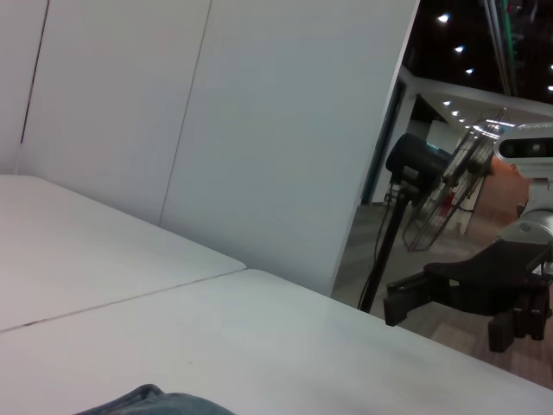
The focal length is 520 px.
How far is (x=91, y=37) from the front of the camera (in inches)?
45.51

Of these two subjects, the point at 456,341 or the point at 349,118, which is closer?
the point at 349,118

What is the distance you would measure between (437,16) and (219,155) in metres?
5.061

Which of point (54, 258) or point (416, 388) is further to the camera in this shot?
point (54, 258)

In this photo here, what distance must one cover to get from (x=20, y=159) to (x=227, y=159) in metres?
0.548

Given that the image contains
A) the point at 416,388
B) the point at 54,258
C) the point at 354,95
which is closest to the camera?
the point at 416,388

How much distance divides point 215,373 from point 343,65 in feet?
1.997

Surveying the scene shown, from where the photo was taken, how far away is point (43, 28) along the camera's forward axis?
1200 mm

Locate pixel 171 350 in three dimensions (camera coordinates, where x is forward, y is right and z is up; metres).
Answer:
(0.563, -0.106, -0.149)

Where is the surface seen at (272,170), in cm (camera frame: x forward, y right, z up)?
(99.9, 0.3, 7.6)

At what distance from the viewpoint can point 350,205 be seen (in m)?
0.942

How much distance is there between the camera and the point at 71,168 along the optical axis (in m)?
1.199

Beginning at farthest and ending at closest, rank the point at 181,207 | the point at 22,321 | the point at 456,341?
1. the point at 456,341
2. the point at 181,207
3. the point at 22,321

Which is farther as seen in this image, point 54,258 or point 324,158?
point 324,158

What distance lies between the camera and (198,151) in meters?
1.065

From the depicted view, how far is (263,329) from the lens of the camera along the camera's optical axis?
684 millimetres

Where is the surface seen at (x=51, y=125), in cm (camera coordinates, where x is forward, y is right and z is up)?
(121.2, -50.0, 19.4)

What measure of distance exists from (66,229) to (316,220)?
0.436 metres

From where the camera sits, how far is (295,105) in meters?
0.974

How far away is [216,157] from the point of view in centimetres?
104.8

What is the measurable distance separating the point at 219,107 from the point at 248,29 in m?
0.156

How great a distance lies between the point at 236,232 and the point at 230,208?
48 millimetres

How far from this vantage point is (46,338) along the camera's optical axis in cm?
52.3
